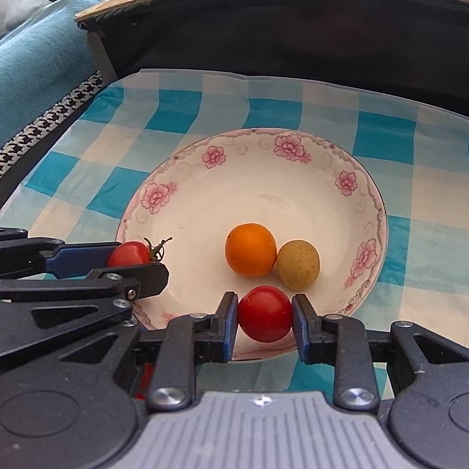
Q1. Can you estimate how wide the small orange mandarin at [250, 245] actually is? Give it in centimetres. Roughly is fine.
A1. About 3cm

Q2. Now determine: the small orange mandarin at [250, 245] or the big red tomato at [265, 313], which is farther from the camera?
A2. The small orange mandarin

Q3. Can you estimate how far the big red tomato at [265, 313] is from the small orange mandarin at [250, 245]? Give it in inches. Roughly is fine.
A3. About 3in

